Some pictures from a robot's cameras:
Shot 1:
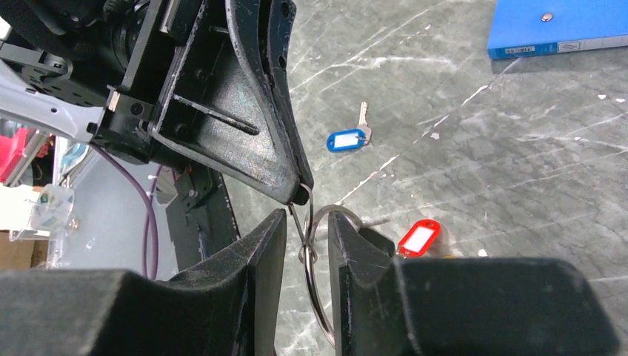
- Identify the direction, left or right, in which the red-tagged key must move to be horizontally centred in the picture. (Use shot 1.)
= left
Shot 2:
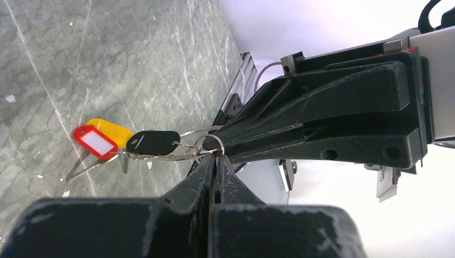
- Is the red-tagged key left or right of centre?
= left
